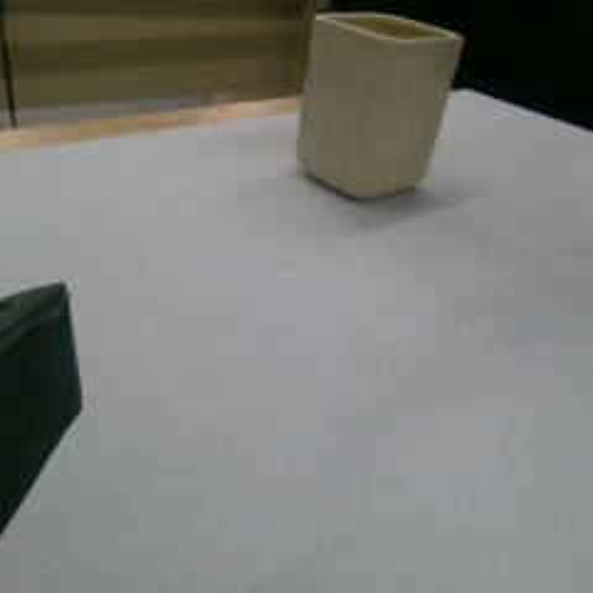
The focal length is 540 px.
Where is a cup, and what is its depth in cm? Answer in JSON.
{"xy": [384, 55], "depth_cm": 31.8}
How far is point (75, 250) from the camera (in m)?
0.29
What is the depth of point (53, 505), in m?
0.17
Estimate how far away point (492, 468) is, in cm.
20.2
